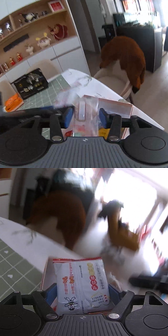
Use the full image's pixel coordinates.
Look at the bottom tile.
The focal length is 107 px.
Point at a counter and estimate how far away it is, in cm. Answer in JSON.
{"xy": [25, 234], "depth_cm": 38.4}
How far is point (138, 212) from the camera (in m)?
3.531
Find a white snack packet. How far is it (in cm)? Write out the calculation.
Location: (80, 285)
Endpoints: (57, 287), (107, 283)
Apparent size = √((107 - 57)² + (287 - 283)²) = 50 px
Physical size ≈ 6.4 cm
Distance from the camera = focal length · physical size / apparent size = 107 · 6.4 / 50 = 13.7 cm
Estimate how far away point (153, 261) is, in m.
2.507
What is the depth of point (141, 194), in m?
3.039
